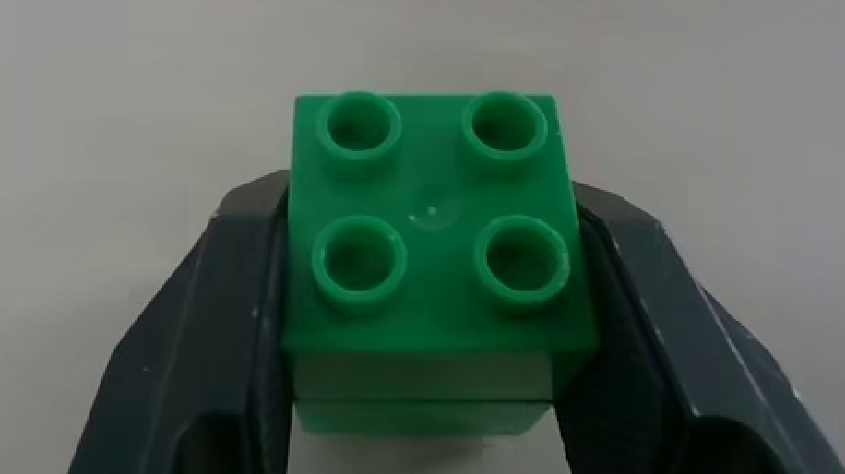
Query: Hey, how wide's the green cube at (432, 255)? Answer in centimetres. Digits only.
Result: 3.0
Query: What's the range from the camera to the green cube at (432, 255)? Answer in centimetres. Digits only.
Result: 7.5
